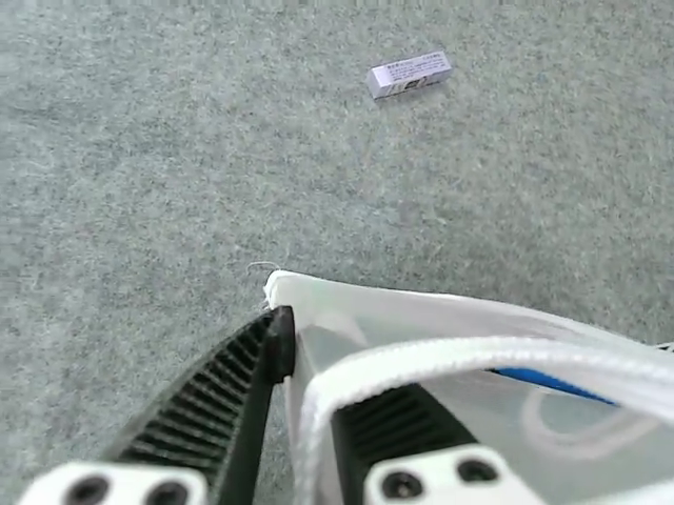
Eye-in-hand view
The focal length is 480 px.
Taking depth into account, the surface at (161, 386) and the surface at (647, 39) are 402 mm apart.
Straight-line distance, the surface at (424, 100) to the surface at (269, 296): 157 mm.
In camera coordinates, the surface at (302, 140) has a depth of 281 mm.
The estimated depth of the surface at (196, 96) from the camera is 270 mm.
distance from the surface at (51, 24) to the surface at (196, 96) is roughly 84 mm
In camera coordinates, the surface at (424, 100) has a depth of 300 mm.
